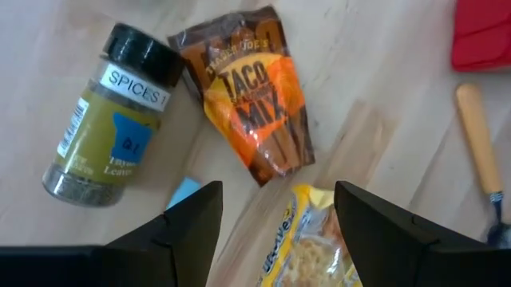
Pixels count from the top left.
To push the taco mix packet at pixel x=255, y=94 away from the spice jar at pixel x=107, y=113, should I put my hand on the right or left side of the taco mix packet at pixel x=255, y=94, as seen from the camera?
left

Seen through the front of a slide of this image, which side holds the spice jar at pixel x=107, y=113, right or left?
left

In a top-to-bottom list of what's in the photo, would the spice jar at pixel x=107, y=113 be placed ahead of the yellow noodle packet at pixel x=307, y=244?
yes

